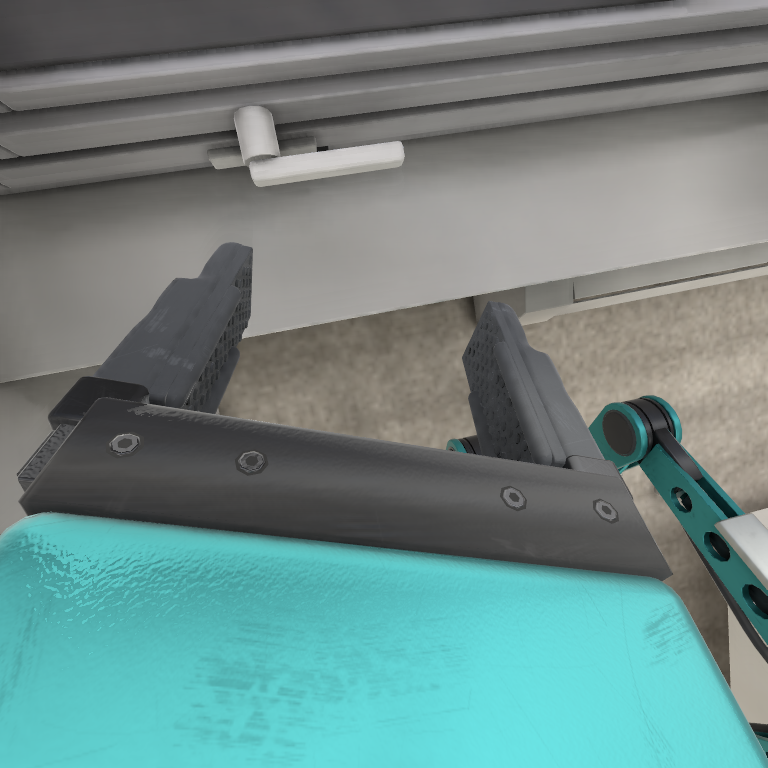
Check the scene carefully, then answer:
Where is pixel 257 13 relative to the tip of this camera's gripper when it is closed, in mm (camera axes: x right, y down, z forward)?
(-57, -156, 48)

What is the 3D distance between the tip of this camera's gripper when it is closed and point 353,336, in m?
0.66

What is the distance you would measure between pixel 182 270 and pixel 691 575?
1.30m

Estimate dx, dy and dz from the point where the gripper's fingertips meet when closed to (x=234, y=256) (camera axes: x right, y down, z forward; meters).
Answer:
(-0.041, -0.011, -0.025)

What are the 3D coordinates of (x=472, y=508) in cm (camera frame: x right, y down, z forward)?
(1.4, 2.0, 6.4)

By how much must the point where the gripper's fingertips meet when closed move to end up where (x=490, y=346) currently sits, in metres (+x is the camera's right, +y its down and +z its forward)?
(0.043, 0.016, -0.011)

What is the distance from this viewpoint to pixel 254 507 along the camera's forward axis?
0.06m

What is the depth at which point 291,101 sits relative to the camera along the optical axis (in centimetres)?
22.8

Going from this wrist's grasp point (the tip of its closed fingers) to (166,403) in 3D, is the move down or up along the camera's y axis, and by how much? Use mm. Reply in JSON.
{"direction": "down", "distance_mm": 33}

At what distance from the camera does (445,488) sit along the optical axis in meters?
0.07

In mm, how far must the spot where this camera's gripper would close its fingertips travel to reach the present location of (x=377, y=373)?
671

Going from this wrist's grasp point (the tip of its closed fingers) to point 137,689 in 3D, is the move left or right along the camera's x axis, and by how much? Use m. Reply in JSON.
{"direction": "left", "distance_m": 0.018}

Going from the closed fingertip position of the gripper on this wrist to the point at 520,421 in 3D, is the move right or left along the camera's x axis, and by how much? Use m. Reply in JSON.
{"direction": "right", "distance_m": 0.042}

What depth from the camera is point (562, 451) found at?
0.313 ft

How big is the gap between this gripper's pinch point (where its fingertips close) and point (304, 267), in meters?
0.19

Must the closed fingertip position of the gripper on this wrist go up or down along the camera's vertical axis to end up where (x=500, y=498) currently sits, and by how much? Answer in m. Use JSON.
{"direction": "down", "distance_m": 0.048}

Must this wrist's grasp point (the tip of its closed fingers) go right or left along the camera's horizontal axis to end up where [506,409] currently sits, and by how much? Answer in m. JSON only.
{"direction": "right", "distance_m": 0.043}

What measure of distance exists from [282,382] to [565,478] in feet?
2.50

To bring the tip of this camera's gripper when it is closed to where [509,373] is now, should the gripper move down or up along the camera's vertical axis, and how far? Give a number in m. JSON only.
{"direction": "down", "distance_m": 0.026}

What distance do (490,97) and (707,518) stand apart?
42.9 cm
